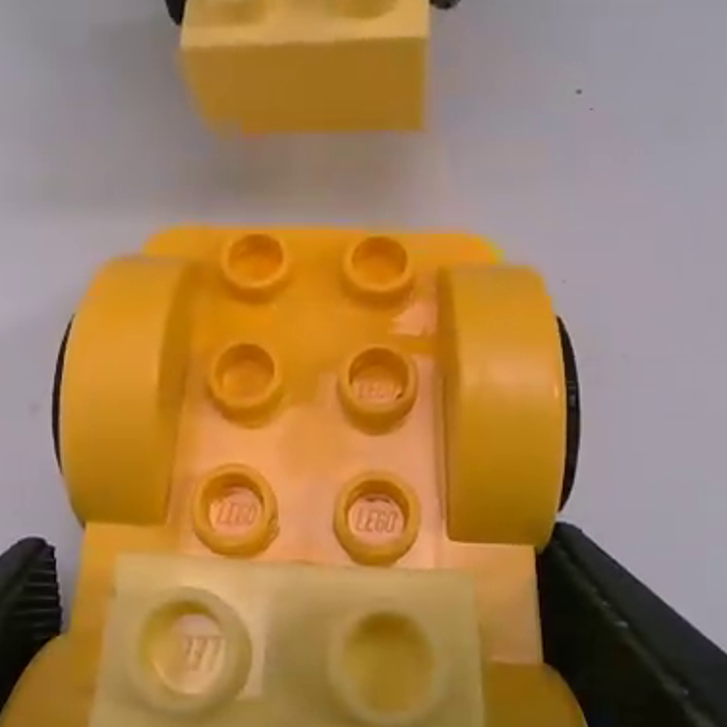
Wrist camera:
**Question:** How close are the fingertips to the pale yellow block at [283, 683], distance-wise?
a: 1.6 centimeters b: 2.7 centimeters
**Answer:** b: 2.7 centimeters

